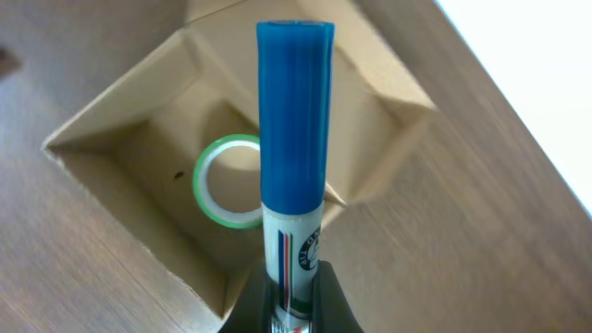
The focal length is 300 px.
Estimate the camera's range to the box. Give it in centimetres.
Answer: 31.5
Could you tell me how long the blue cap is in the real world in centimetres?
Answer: 4.1
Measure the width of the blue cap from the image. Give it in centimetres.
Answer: 1.5
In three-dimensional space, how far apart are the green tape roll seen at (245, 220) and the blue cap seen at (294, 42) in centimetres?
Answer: 27.4
